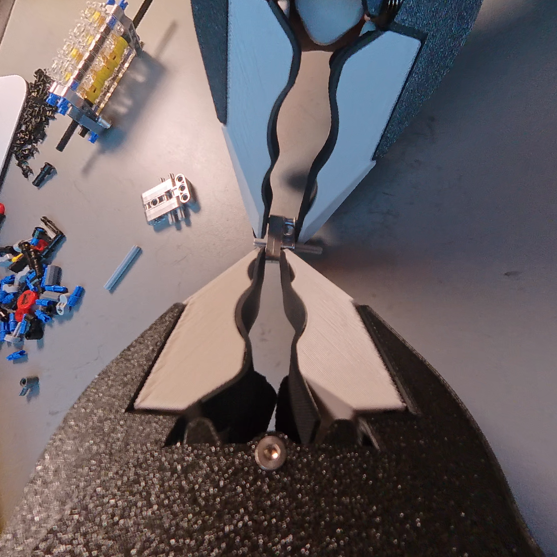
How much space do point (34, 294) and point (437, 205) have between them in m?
0.298

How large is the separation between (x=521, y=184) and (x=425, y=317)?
0.086m

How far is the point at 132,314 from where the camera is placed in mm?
194

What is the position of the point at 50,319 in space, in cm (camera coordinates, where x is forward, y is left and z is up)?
(21.2, 17.9, -3.2)

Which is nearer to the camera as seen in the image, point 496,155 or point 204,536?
point 204,536

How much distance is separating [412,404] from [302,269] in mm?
65

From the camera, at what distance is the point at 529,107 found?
0.150 meters

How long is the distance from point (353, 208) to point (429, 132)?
0.062 m

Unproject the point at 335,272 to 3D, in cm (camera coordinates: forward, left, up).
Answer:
(16.1, -3.4, 0.3)

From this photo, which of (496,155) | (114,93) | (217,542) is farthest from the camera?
(114,93)

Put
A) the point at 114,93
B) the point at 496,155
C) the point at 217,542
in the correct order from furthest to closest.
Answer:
the point at 114,93 > the point at 496,155 > the point at 217,542

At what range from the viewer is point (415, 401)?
0.215ft

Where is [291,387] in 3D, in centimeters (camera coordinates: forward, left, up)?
(14.6, -0.8, -5.9)

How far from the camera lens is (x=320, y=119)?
0.183m

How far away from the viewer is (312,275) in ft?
0.369

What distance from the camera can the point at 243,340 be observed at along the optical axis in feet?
0.268

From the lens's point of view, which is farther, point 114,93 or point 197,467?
point 114,93

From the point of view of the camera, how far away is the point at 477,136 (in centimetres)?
15.4

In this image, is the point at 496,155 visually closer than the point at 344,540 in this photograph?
No

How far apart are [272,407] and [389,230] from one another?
122 millimetres

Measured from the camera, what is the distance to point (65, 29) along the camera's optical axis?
280 mm

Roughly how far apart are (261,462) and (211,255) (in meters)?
0.150

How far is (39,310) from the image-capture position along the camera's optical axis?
0.701 feet
